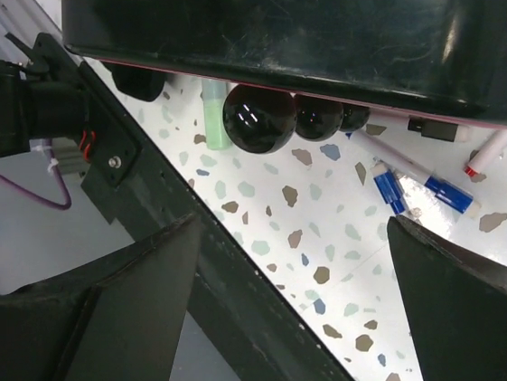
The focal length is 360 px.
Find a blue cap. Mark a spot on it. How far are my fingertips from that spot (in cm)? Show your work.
Where the fingertips would meet: at (293, 223), depth ≈ 14.9 cm
Blue cap: at (450, 195), depth ≈ 25.2 cm
Ahead = object depth - fingertip depth = 25.2 - 14.9 = 10.3 cm
Right of the fingertips ≈ 11.1 cm
Down from the fingertips ≈ -0.7 cm
Total distance = √(ahead² + right² + down²) = √(10.3² + 11.1² + (-0.7)²) = 15.2 cm
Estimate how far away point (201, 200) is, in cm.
37.1
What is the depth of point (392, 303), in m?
0.30
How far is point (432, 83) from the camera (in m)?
0.09
